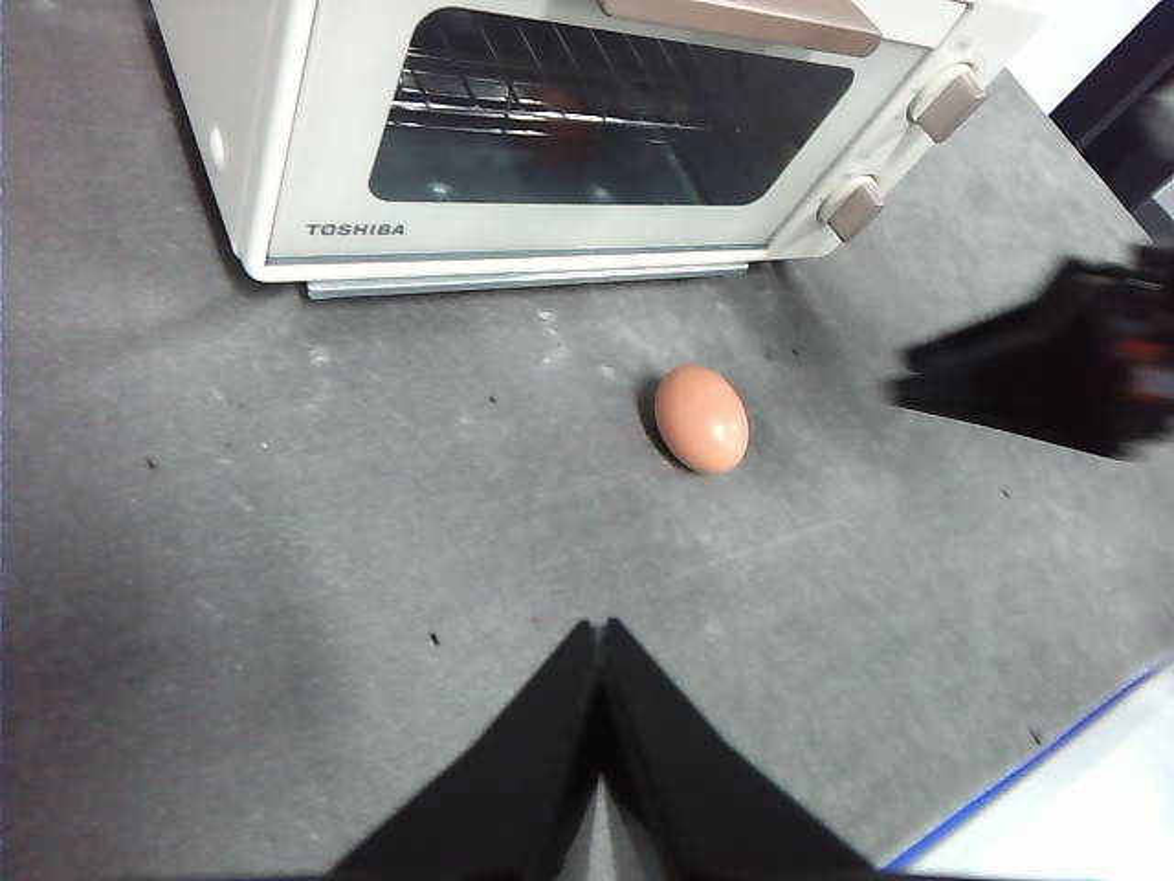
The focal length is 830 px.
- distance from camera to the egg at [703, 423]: 0.412 m
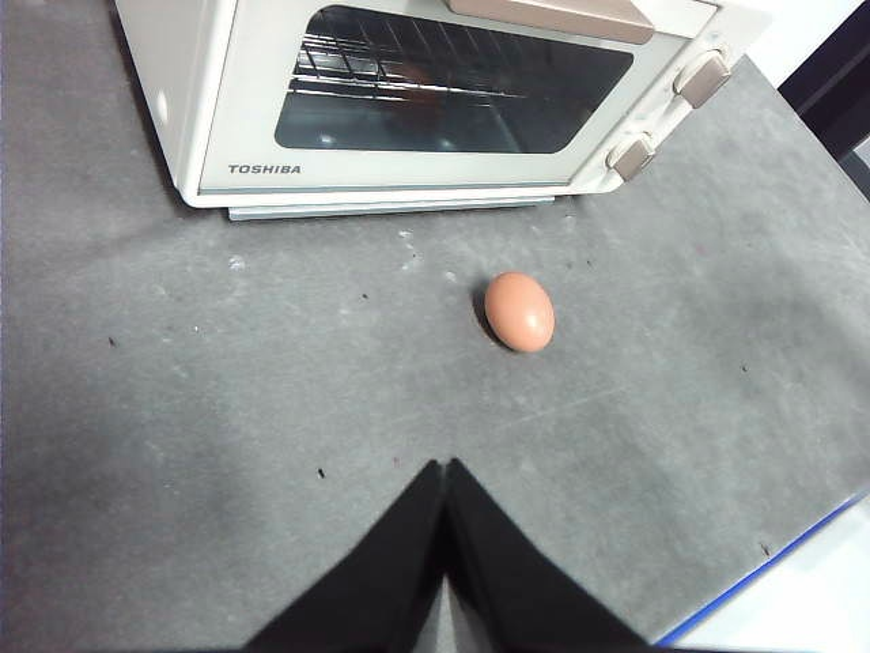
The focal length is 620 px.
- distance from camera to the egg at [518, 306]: 0.414 m
